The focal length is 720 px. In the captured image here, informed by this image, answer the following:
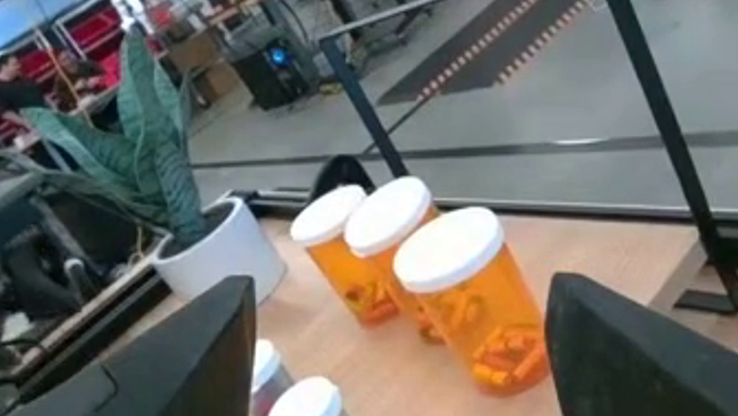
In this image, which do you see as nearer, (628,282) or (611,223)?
(628,282)

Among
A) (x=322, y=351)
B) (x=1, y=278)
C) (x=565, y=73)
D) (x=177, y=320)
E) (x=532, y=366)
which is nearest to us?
(x=177, y=320)

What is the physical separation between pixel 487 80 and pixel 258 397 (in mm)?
2928

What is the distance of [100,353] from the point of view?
0.703 metres

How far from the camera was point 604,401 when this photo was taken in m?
0.088

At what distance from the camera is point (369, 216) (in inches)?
13.15

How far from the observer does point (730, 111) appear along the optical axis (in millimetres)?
2125

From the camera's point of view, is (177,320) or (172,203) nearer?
(177,320)

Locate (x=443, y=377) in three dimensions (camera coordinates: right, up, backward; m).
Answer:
(0.035, -0.079, -0.338)

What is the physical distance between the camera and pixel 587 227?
37.7 centimetres

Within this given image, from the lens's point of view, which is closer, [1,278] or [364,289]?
[364,289]

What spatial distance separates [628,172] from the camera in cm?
197.1

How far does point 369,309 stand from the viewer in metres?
0.404

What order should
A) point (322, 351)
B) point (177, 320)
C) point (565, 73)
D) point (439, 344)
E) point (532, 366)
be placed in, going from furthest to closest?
point (565, 73) → point (322, 351) → point (439, 344) → point (532, 366) → point (177, 320)

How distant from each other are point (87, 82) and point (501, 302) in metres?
4.316

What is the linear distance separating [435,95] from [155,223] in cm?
269.3

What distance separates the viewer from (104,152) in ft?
1.956

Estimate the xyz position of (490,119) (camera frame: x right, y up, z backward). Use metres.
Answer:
(0.469, 0.344, -2.801)

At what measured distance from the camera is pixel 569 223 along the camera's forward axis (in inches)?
15.31

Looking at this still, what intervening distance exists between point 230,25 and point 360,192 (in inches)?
160.66

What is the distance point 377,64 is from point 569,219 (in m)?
3.606

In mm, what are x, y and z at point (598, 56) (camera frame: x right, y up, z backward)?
(887, 592, -2797)

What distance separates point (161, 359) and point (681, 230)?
31.0cm
